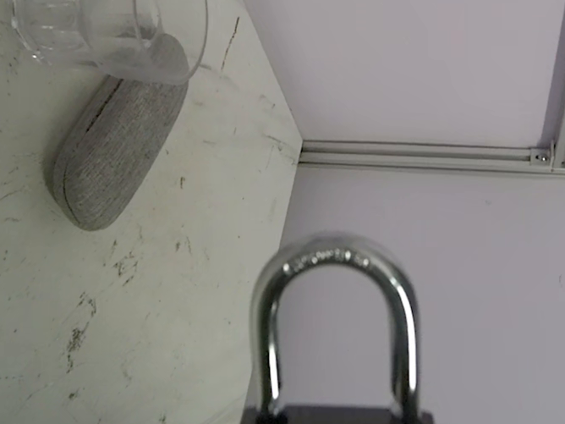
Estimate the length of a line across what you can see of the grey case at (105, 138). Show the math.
Actual size: about 5.9 cm
Endpoints: (74, 119), (151, 167)
Size in pixels = sqrt((151 - 74)^2 + (167 - 119)^2) = 91 px
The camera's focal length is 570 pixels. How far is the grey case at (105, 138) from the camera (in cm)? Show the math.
Distance from the camera = focal length * actual size / size in pixels = 570 * 5.9 / 91 = 37.0 cm
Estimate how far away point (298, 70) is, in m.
0.771
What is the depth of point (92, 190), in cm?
36.3
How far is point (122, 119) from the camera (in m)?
0.386
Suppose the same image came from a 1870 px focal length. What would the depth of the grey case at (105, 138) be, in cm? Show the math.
Distance from the camera = focal length * actual size / size in pixels = 1870 * 5.9 / 91 = 121.2 cm
